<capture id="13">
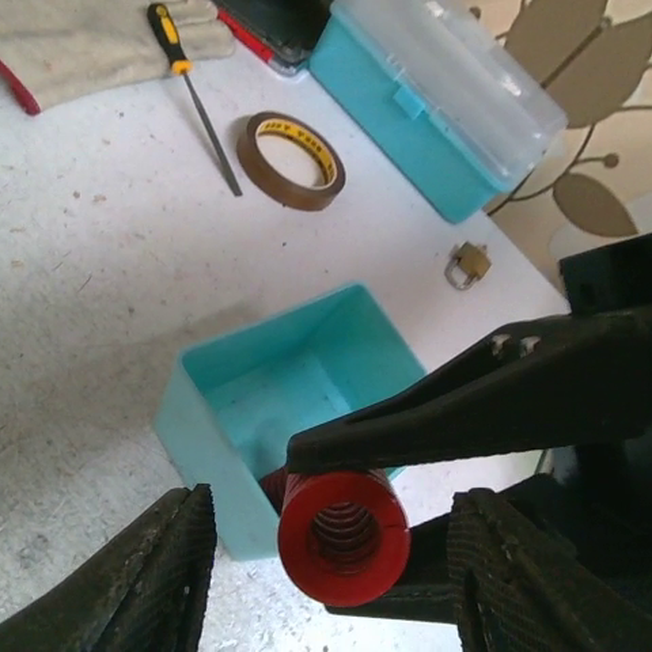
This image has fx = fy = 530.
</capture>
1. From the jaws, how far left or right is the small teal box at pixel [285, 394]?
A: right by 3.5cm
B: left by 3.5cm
B
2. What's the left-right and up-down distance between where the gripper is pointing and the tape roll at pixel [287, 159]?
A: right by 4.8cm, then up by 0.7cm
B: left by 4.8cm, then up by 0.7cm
B
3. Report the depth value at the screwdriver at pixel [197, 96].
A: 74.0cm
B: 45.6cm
B
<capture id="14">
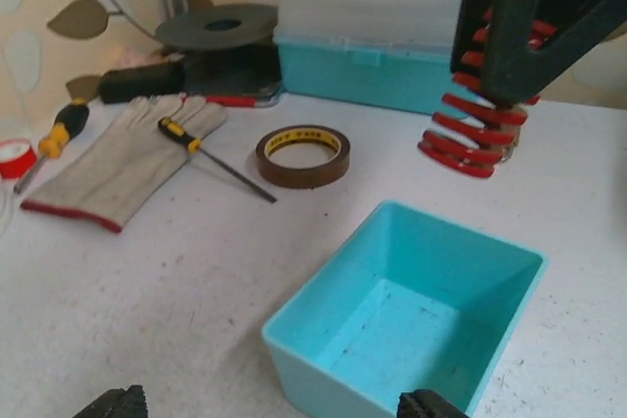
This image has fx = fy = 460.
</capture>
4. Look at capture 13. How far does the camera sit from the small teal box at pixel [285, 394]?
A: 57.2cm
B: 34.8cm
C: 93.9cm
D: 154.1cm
B
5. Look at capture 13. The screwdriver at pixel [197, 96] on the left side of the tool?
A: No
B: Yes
B
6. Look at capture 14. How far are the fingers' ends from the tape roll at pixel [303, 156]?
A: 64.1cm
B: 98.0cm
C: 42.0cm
C
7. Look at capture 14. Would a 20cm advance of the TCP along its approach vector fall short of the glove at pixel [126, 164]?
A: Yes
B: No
A
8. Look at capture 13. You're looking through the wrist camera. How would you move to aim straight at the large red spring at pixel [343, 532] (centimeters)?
Right by 0.1cm, then down by 1.5cm
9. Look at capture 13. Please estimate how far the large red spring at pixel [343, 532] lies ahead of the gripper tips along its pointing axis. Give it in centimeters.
1.1cm
